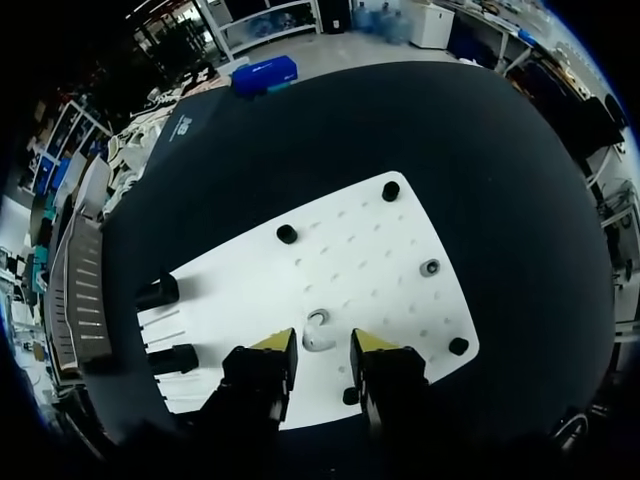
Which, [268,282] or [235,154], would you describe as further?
[235,154]

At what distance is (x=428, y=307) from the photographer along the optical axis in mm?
128

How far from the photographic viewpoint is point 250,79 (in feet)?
2.44

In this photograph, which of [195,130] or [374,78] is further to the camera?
[195,130]

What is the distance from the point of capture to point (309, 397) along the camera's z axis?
0.408 ft

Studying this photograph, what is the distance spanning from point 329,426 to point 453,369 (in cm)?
10.3

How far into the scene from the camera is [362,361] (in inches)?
3.94

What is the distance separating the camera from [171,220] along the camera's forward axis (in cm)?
18.4

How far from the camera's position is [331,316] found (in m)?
0.14

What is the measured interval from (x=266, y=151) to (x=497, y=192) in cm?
22.6

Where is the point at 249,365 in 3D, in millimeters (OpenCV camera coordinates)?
(-39, 60, 94)

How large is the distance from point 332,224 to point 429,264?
73mm

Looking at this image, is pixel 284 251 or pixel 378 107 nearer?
pixel 284 251

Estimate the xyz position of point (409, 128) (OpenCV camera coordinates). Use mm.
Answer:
(83, -120, 169)

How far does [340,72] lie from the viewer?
205mm

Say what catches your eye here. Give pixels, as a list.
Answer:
- small white earbud (318, 333)

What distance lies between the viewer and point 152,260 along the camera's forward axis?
178 mm

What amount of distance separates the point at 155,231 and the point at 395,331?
26.1 centimetres
